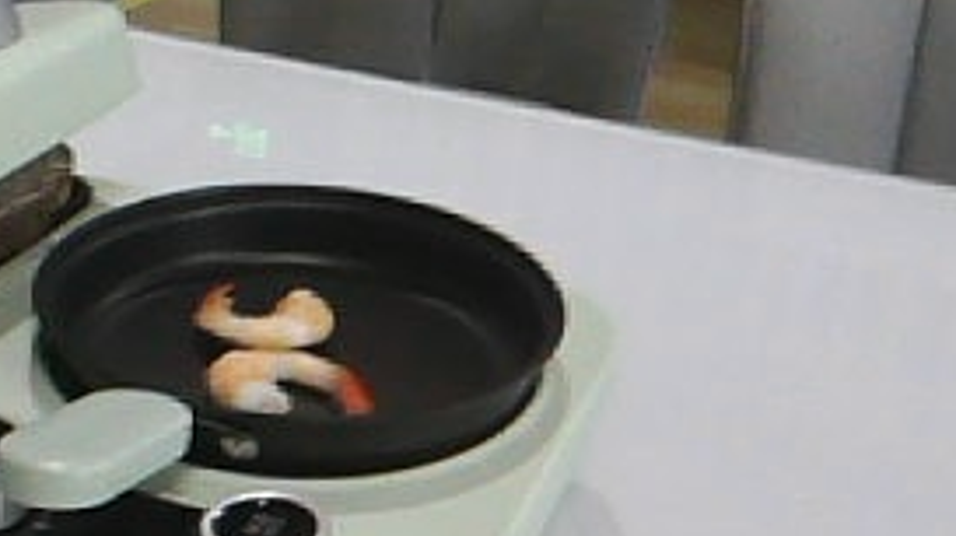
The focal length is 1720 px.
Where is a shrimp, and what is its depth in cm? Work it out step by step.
Position in the image: (246, 383)
Endpoints: (208, 378), (365, 384)
Span in pixels = √((365 - 208)² + (384 - 378)²) = 157 px
Actual span ≈ 4.7 cm
Depth = focal length · actual span / span in pixels = 1720 · 4.7 / 157 = 51.5 cm
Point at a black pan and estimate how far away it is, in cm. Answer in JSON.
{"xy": [449, 317], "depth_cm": 57.2}
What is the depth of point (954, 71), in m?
1.29
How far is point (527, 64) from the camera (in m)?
1.83
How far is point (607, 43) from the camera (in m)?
1.75
